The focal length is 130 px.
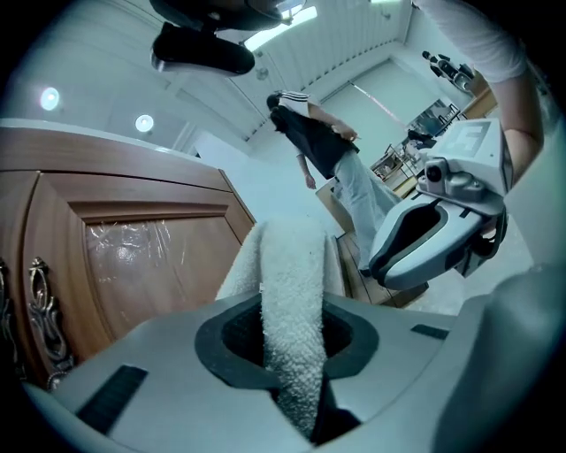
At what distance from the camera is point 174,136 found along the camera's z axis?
133.77 inches

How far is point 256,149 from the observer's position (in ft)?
9.451

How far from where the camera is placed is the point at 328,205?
2463 mm

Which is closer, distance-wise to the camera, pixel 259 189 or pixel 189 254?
pixel 189 254

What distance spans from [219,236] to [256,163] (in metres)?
3.148

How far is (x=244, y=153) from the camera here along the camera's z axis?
111.03 inches

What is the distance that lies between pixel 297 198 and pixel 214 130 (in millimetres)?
2017

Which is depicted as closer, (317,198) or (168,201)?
(168,201)

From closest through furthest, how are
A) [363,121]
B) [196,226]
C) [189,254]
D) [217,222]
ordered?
[189,254]
[196,226]
[217,222]
[363,121]

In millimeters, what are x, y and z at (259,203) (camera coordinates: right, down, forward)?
(-540, -473, 2962)

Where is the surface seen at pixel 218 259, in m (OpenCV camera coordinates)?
(-0.079, 0.043, 0.151)

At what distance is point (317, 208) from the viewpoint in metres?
2.551

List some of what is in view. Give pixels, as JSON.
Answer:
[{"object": "cloth", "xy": [288, 284]}, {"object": "door panel", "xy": [141, 265]}]

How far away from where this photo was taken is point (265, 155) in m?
2.826

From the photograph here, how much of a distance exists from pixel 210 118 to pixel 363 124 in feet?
9.869

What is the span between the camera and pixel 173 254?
0.110 meters

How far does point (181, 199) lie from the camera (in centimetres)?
15.1

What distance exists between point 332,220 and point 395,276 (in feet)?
8.326
